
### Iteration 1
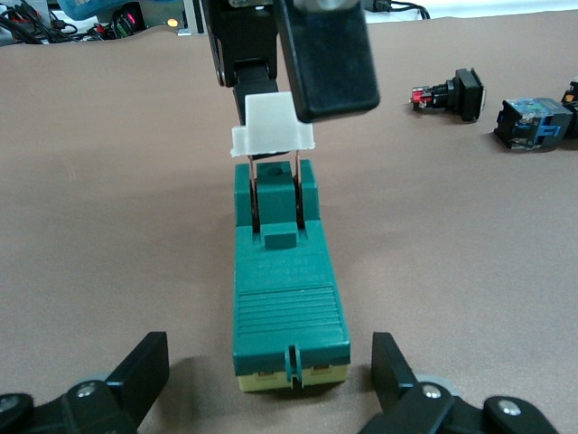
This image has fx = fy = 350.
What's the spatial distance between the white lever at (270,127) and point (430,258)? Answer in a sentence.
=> Going straight from the white lever at (270,127) to point (430,258) covers 11.6 centimetres.
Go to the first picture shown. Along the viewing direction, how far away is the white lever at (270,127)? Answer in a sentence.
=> Seen from the camera, the white lever at (270,127) lies at a depth of 16.4 centimetres.

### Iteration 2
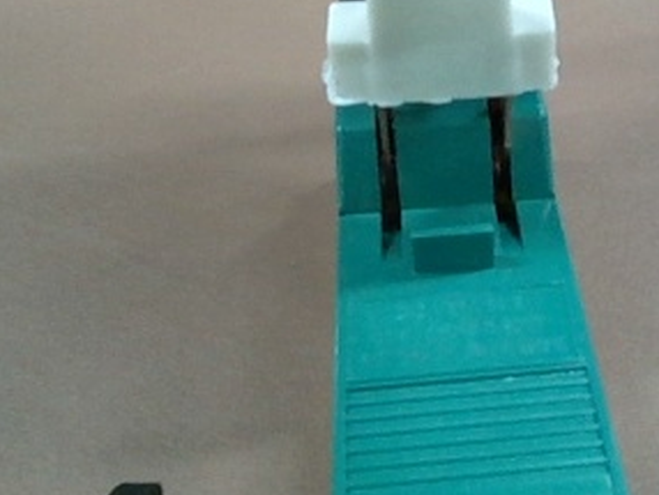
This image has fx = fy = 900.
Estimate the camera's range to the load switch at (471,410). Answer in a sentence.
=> The load switch at (471,410) lies at roughly 14.1 centimetres from the camera.
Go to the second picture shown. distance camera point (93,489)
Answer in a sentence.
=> The distance from the camera to point (93,489) is 17.9 centimetres.
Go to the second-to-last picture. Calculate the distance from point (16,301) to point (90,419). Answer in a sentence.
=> The distance from point (16,301) to point (90,419) is 13.0 centimetres.
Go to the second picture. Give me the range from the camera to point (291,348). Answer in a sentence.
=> The distance from the camera to point (291,348) is 19.7 centimetres.
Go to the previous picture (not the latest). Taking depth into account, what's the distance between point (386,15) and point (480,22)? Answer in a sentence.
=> Measured point to point, point (386,15) and point (480,22) are 18.8 centimetres apart.
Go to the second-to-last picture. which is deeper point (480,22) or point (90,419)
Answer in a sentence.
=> Between point (480,22) and point (90,419), the one lying at greater depth is point (480,22).
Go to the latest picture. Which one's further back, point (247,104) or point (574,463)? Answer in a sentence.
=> Checking point (247,104) against point (574,463), the farther from the camera turns out to be point (247,104).
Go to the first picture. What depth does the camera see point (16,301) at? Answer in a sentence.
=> Measured from the camera, point (16,301) is 18.3 centimetres away.
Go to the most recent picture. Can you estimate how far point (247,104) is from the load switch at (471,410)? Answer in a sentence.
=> A string stretched from the load switch at (471,410) to point (247,104) would measure 15.2 centimetres.
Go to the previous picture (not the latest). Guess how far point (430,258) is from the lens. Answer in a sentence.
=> Point (430,258) appears at a camera distance of 19.9 centimetres.
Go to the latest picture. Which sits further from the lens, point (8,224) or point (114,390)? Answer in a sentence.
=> Out of point (114,390) and point (8,224), the one further from the camera is point (8,224).
